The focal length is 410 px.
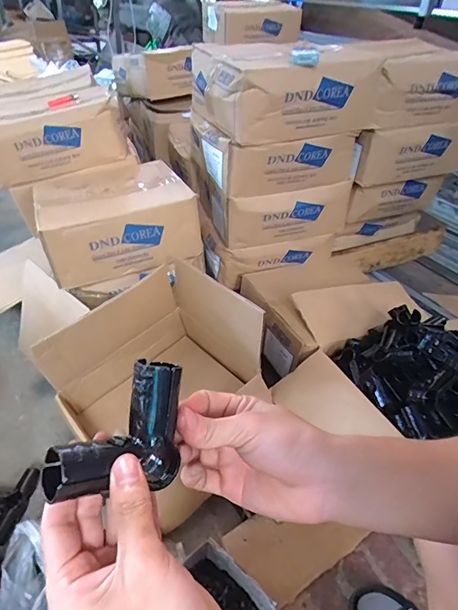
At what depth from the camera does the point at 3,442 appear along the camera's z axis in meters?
0.880

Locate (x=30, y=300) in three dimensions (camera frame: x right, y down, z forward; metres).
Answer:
(-0.487, -0.012, 1.019)

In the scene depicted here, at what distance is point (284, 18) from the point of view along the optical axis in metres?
1.759

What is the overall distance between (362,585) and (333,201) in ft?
2.569

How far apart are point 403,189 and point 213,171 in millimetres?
518

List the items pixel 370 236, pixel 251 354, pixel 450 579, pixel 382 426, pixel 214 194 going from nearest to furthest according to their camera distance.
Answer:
pixel 450 579 → pixel 382 426 → pixel 251 354 → pixel 214 194 → pixel 370 236

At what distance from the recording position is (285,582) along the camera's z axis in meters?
0.686

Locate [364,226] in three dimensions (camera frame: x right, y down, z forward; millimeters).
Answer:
(387, -226, 1188)

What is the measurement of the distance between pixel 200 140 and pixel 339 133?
1.021ft

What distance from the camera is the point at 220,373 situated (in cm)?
91.8

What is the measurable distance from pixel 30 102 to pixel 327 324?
3.431 ft

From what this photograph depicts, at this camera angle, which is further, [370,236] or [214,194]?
[370,236]

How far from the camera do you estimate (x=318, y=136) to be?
35.00 inches

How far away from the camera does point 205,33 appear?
193.1 centimetres

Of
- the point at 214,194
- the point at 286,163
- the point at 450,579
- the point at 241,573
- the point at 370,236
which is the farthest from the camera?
the point at 370,236

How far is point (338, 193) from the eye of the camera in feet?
3.253

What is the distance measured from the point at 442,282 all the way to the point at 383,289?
0.695 metres

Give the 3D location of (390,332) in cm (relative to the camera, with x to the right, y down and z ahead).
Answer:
(30.0, 5.1, 77.2)

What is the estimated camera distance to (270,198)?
3.033 feet

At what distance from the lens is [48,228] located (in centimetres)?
79.0

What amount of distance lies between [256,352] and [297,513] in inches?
19.66

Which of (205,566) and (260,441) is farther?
(205,566)

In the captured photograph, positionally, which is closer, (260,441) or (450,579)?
(260,441)
